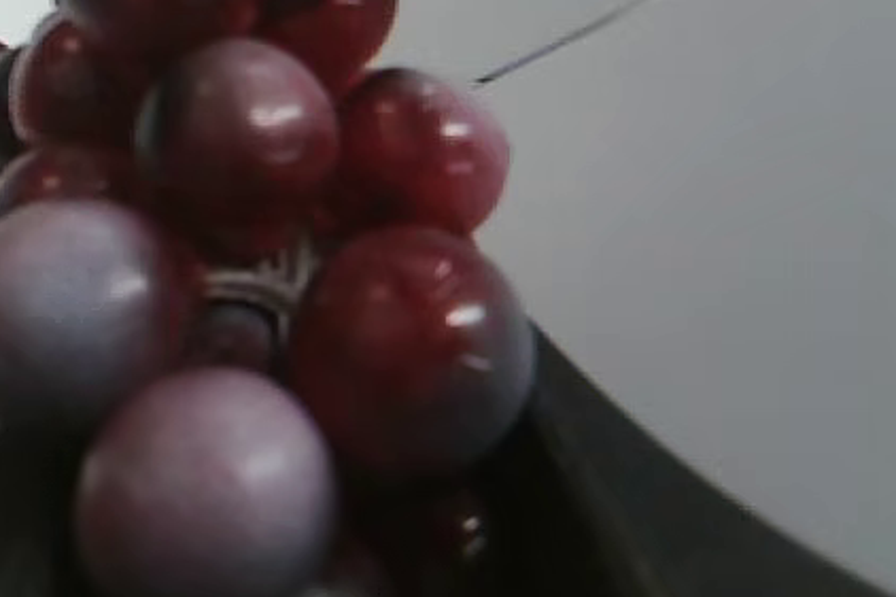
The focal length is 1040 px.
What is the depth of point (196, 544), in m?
0.075
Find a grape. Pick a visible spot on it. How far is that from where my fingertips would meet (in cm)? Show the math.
Where the fingertips would meet: at (308, 394), depth ~ 12.1 cm
Grape: at (202, 506), depth ~ 7.6 cm
Ahead = object depth - fingertip depth = 7.6 - 12.1 = -4.5 cm
Right of the fingertips ~ -0.7 cm
Down from the fingertips ~ -0.1 cm
Straight-line distance = sqrt(ahead**2 + right**2 + down**2) = sqrt((-4.5)**2 + (-0.7)**2 + (-0.1)**2) = 4.6 cm
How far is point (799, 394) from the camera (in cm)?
48.8
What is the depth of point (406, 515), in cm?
9.4
